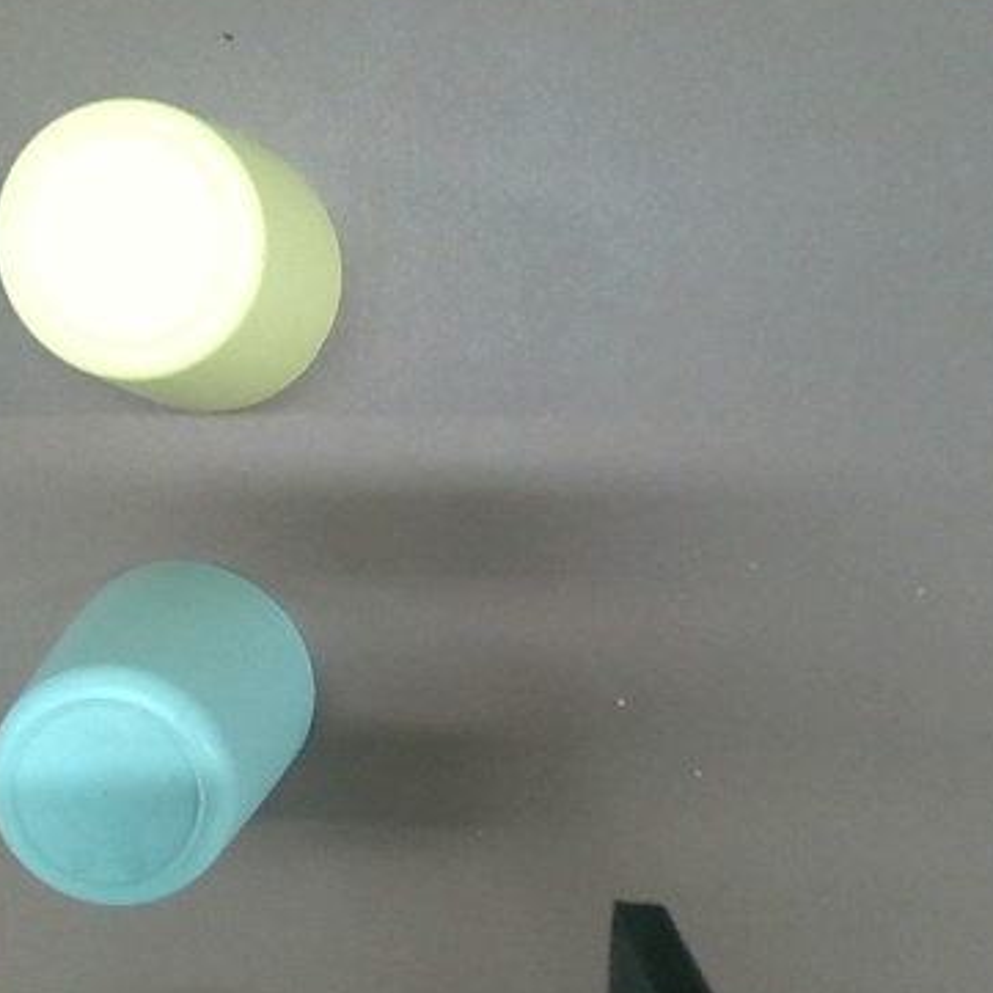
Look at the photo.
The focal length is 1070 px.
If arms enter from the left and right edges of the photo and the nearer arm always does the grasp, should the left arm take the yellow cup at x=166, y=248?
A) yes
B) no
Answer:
A
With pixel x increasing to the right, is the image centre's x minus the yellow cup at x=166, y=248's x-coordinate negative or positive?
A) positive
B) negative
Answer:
A
